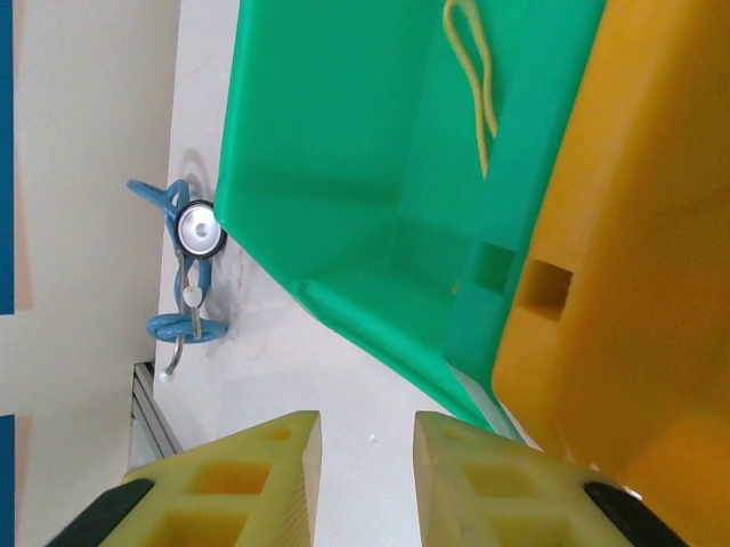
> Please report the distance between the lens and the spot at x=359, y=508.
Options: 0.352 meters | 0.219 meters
0.219 meters
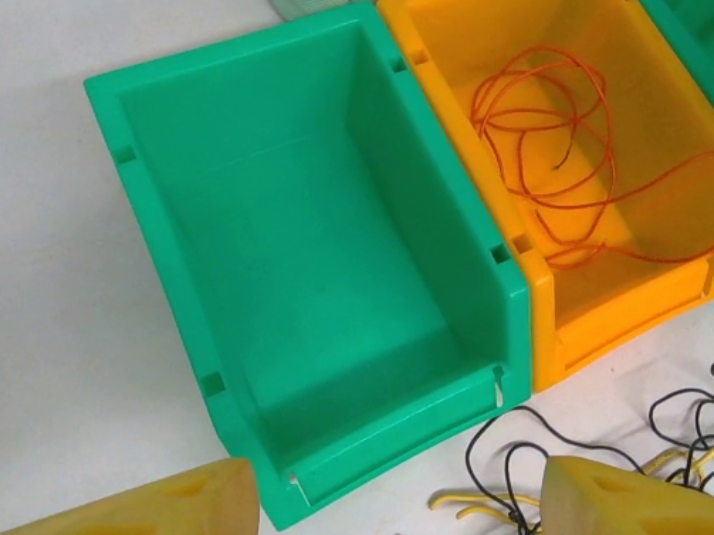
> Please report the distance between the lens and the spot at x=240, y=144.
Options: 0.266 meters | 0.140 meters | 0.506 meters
0.266 meters
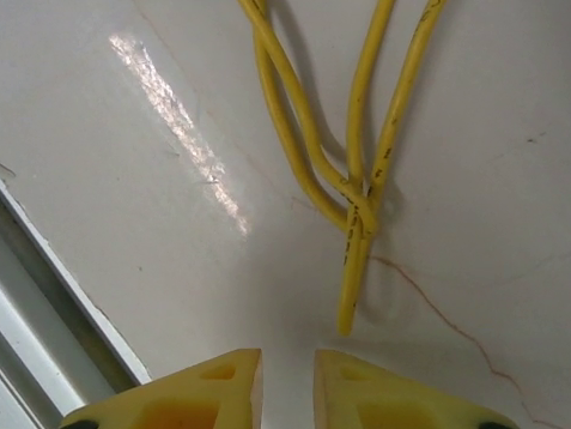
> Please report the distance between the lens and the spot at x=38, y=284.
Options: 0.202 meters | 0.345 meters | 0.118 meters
0.118 meters
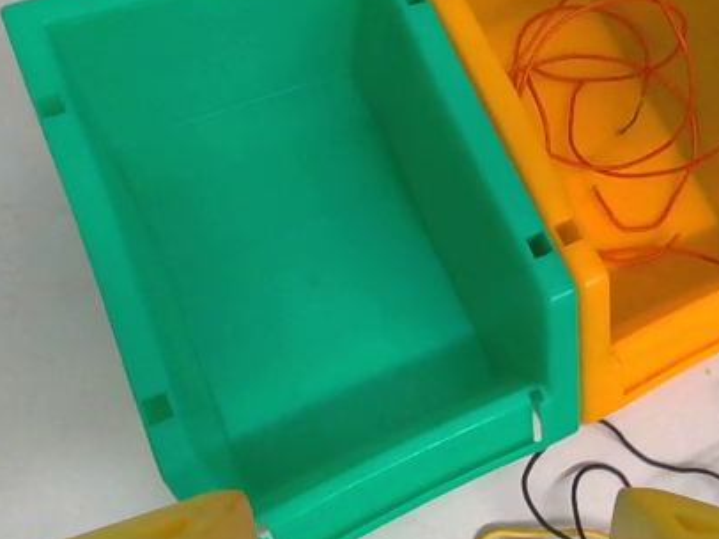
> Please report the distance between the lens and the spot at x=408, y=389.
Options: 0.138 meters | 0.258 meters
0.258 meters
